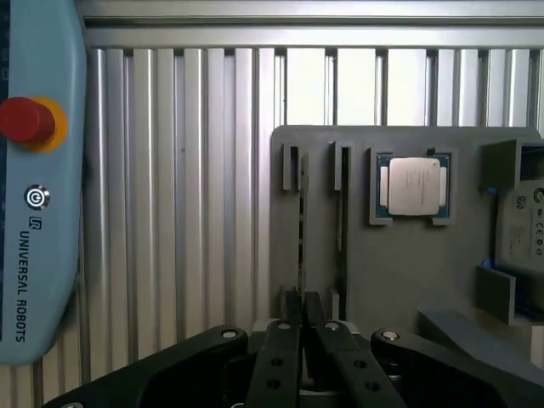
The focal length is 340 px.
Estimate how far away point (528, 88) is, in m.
0.263
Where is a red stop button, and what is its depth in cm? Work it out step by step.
Position in the image: (27, 122)
Edges: (27, 98), (27, 142)
Apparent span = 142 - 98 = 44 px
Physical span: about 2.7 cm
Depth = focal length * physical span / apparent span = 340 * 2.7 / 44 = 20.9 cm
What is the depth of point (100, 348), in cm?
27.1
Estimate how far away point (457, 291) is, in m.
0.259
